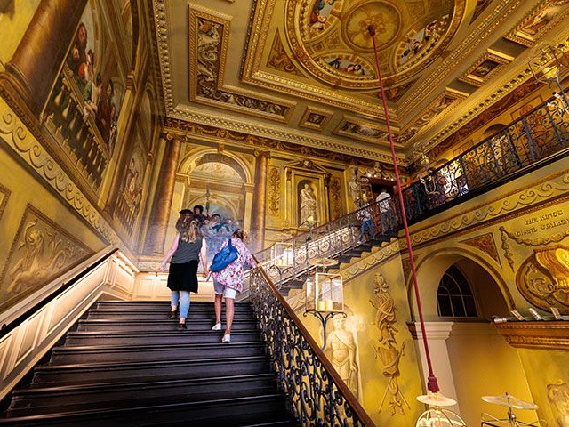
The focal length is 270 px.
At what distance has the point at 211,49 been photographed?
7.17 m

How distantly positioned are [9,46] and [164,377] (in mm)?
3041

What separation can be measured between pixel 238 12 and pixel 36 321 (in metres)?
7.07

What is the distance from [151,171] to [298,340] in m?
6.72

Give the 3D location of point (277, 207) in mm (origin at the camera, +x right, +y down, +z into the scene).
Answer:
(-212, -188, 8880)

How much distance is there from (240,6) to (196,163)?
4.39m

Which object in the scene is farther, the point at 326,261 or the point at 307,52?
the point at 307,52

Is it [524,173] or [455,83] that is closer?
[524,173]

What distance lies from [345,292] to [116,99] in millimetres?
5478

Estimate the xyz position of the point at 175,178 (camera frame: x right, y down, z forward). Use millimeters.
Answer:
(-3274, -1055, 8076)

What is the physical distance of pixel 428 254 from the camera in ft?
19.0

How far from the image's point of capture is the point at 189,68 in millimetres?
7508

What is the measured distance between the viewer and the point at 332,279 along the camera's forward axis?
4131 millimetres

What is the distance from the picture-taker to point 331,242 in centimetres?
743

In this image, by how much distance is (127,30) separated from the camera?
4.66 m

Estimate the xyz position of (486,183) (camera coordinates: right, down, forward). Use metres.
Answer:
(3.72, -0.55, 4.82)

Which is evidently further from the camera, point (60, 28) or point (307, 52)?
point (307, 52)

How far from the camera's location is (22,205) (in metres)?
2.38

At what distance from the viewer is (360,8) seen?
6490 mm

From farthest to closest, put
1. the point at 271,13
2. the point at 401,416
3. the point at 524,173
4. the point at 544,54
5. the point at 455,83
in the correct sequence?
the point at 455,83, the point at 271,13, the point at 401,416, the point at 524,173, the point at 544,54

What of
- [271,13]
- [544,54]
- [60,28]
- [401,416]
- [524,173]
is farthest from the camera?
[271,13]

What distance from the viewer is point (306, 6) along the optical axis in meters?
6.23

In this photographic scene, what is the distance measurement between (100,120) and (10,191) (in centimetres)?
206
